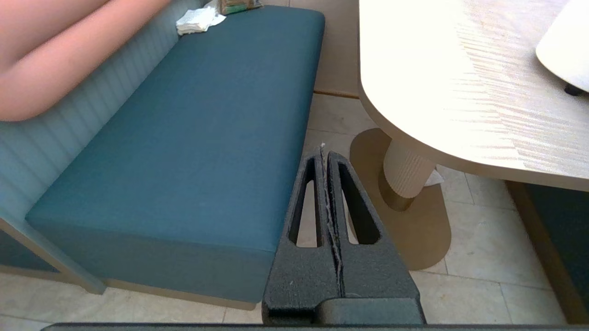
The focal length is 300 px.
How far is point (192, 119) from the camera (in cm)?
80.7
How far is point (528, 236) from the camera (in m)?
1.19
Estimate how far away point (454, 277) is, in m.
1.08
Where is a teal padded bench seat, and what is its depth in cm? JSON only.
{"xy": [193, 128], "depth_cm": 78.1}
